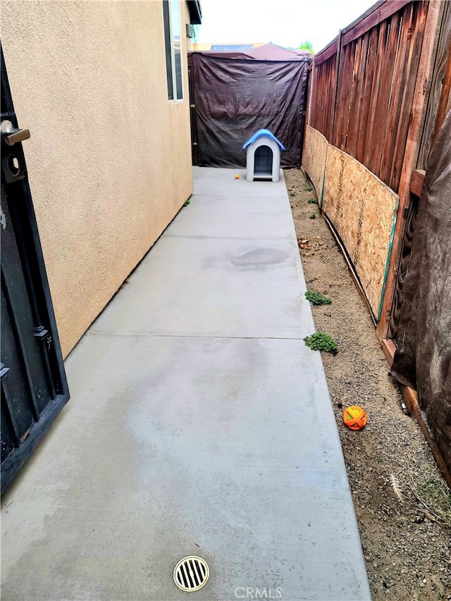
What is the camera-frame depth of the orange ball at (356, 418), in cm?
256.1
